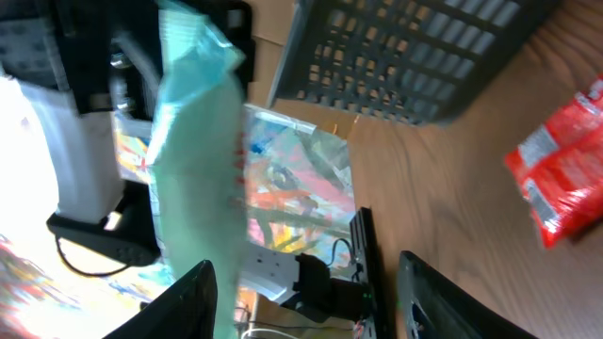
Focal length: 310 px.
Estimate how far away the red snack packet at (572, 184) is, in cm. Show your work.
Real size ≈ 6.0 cm
Opposite edges: (554, 153), (593, 220)
Size in the image = sqrt((593 - 554)^2 + (220 - 153)^2) = 78 px
Distance from the camera = focal length * real size / size in the image = 310 * 6.0 / 78 = 23.8 cm
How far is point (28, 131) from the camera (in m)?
1.06
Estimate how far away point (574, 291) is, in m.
0.25
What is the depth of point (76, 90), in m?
0.15
